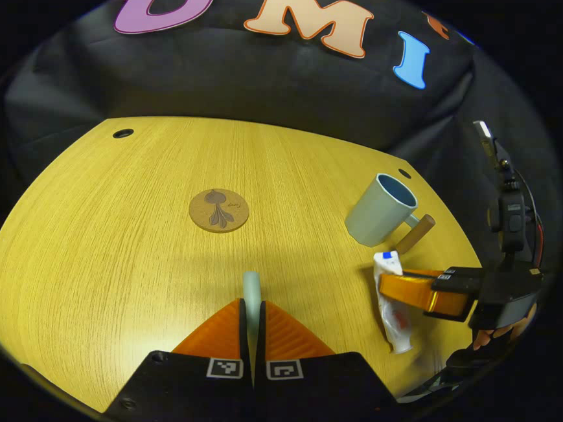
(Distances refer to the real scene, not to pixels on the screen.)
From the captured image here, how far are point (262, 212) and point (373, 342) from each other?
243mm

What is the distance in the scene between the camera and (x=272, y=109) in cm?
51.6

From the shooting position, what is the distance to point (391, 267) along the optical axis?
0.188 m

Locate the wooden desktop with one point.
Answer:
(113,254)

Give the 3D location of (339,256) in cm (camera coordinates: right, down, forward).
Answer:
(7.9, 6.8, 26.3)

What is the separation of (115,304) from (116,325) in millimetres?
26

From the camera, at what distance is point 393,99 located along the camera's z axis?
0.480 metres

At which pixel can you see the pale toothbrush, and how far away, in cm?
(251, 292), 13.9 cm

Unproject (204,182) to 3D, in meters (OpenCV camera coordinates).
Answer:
(-0.117, -0.050, 0.299)

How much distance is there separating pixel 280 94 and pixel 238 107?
120 millimetres

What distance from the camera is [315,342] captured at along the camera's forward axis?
88 mm

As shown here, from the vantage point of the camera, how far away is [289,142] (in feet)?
1.594

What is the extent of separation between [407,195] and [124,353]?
397 millimetres

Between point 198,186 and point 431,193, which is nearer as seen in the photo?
point 198,186

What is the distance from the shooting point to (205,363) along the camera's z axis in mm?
58

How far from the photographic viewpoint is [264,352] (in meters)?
0.078

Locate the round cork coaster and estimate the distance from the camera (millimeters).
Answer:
(219, 210), 262 millimeters

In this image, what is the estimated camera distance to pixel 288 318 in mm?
117

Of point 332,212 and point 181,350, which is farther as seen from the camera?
point 332,212

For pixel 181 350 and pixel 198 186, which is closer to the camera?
pixel 181 350
